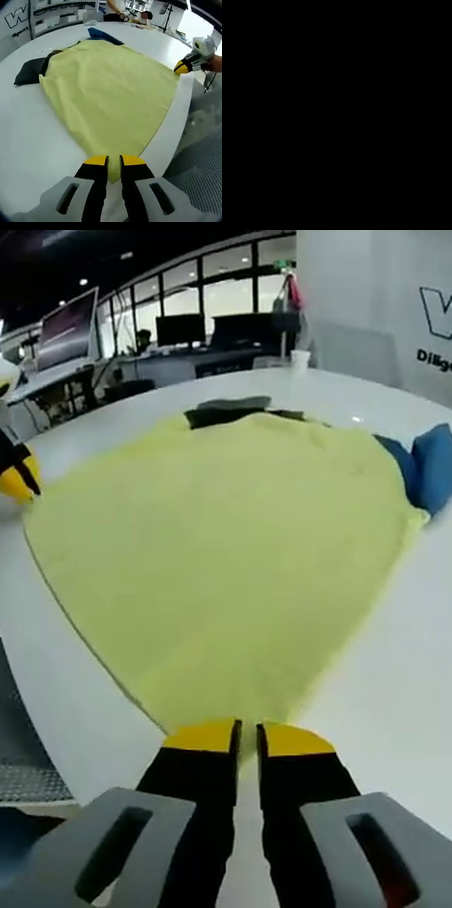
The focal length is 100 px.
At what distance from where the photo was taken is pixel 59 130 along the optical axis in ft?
0.469

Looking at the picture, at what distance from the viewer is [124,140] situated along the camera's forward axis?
0.476ft

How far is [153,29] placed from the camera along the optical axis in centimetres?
104.6

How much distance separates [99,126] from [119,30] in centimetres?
78.0

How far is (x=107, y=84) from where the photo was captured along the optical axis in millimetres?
205

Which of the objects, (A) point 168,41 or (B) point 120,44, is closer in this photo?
(B) point 120,44

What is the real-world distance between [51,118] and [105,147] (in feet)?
0.352

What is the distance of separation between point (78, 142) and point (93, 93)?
3.76 inches

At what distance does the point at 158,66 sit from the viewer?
28.0 cm

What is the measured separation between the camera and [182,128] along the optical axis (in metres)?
0.168

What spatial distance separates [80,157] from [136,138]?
9.1 centimetres

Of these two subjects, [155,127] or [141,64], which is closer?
[155,127]

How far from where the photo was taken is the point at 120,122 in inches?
6.33

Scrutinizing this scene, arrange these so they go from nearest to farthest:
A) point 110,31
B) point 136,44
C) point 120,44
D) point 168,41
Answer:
1. point 120,44
2. point 136,44
3. point 110,31
4. point 168,41

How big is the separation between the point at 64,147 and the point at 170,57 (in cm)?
55.0

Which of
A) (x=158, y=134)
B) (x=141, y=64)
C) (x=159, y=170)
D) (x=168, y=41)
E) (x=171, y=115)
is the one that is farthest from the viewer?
(x=168, y=41)

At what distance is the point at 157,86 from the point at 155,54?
0.231 metres

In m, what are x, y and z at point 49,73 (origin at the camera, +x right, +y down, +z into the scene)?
(-0.168, -0.100, 0.216)

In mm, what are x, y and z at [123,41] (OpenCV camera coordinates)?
(55, -341, 392)

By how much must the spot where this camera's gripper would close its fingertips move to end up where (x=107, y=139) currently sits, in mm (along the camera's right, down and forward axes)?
(-10, -8, 19)

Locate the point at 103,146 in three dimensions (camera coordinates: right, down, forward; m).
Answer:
(-0.012, 0.051, 0.137)

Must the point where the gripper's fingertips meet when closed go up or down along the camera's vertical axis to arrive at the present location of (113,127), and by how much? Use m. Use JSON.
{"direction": "up", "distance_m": 0.024}

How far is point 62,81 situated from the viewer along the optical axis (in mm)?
192

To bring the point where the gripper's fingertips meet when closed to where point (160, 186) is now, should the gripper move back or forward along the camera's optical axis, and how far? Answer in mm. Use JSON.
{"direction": "back", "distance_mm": 79}

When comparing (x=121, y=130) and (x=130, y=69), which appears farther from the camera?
(x=130, y=69)

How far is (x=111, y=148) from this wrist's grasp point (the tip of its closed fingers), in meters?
0.014

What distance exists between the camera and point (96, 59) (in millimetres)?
257
